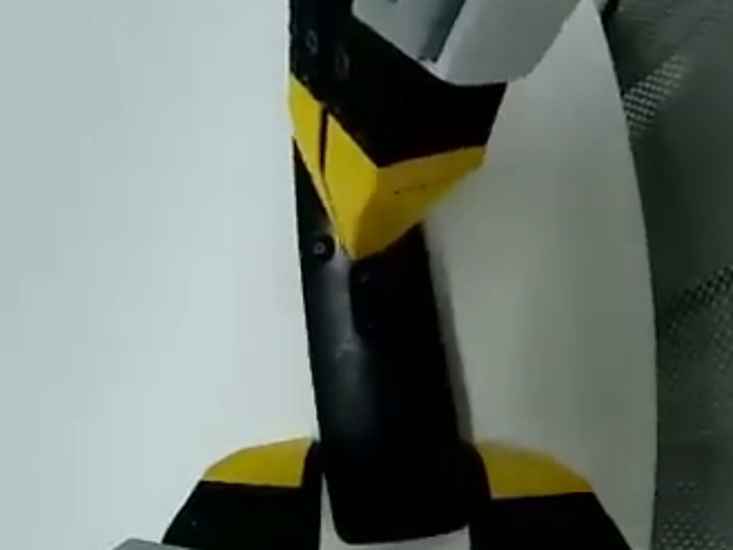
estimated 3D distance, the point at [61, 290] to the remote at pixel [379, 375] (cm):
12.3
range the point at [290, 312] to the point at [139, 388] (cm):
5.8
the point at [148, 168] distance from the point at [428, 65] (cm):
14.0
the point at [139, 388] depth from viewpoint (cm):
14.0
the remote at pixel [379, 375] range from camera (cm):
12.8
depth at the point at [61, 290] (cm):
15.2
